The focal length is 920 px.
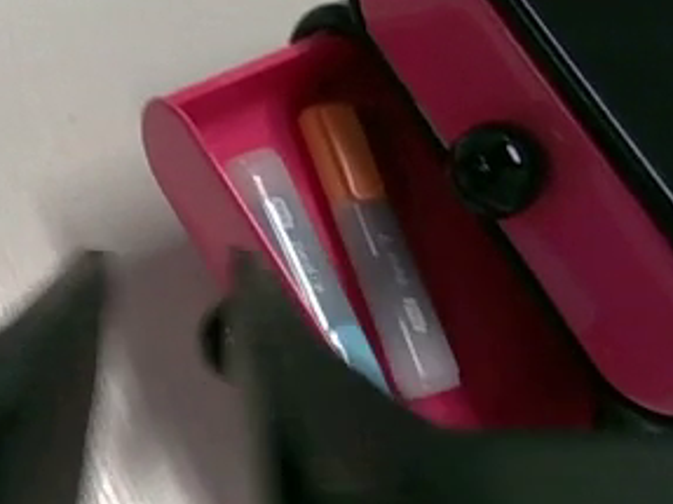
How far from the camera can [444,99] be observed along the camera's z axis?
311 millimetres

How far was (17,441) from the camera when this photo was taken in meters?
0.080

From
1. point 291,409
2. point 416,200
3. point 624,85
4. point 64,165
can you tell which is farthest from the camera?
point 64,165

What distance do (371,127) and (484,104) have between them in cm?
7.0

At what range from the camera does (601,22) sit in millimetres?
289

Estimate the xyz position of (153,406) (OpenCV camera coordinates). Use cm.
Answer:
(-7.4, 6.2, 36.8)

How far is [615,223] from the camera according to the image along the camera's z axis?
0.279 meters

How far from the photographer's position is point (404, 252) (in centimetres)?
34.3

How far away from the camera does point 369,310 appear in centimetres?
33.8

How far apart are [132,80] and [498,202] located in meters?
0.215

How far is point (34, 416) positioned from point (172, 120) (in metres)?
0.228

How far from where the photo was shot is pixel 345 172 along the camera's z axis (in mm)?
345

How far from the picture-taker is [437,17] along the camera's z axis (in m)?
0.301

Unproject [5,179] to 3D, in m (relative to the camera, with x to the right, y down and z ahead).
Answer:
(-0.142, -0.031, 0.379)

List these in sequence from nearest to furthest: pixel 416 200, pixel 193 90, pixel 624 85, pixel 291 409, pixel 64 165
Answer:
pixel 291 409
pixel 624 85
pixel 193 90
pixel 416 200
pixel 64 165

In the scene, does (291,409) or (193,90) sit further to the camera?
(193,90)

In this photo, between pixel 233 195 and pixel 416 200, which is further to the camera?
pixel 416 200

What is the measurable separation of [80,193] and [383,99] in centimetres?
13.8

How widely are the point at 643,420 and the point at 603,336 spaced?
0.028 metres

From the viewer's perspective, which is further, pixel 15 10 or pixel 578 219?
pixel 15 10

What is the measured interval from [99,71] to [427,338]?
0.669 ft

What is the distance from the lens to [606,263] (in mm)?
288

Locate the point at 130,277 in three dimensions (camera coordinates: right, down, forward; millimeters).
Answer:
(-88, 11, 386)
